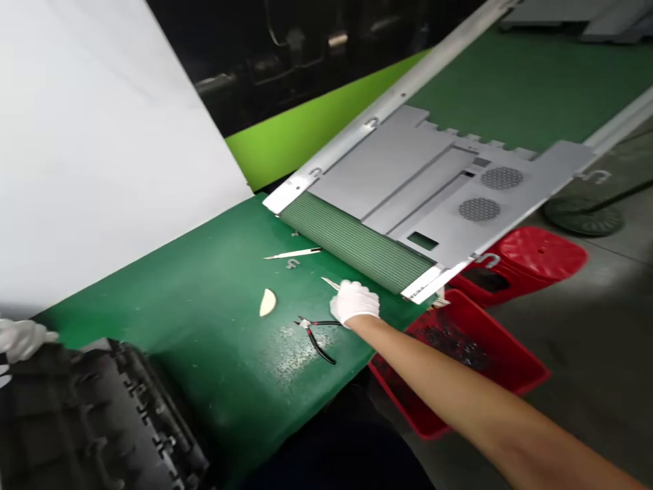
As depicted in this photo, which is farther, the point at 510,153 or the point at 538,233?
the point at 538,233

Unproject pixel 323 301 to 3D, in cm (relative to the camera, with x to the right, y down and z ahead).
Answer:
(-1.0, 19.7, 56.7)

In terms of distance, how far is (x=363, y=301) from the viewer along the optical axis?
47.4 cm

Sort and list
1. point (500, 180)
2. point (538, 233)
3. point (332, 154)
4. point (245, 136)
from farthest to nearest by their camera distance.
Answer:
point (538, 233) > point (245, 136) > point (332, 154) > point (500, 180)

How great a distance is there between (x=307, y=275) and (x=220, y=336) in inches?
11.69

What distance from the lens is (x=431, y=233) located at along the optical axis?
451 mm

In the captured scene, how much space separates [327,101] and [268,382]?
3.799ft

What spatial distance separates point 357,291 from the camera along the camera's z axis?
0.498 m

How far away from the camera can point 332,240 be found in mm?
549

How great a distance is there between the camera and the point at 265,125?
726mm

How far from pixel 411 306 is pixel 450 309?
2.771 ft

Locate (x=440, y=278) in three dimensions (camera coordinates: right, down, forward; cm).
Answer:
(22.9, 9.0, 46.5)

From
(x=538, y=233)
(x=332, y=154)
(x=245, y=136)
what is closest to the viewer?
(x=332, y=154)

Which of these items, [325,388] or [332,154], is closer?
[325,388]

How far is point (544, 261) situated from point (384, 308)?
871mm

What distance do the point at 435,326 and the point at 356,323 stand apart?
1084 millimetres

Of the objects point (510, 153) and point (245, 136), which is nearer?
point (510, 153)

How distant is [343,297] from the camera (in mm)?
475

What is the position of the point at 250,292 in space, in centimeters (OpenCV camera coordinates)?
(-20.7, 17.1, 57.3)

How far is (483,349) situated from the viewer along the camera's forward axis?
119.2 centimetres

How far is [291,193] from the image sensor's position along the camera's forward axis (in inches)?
23.12

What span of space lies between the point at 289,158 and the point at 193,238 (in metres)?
0.532

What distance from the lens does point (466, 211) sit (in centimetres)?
44.6
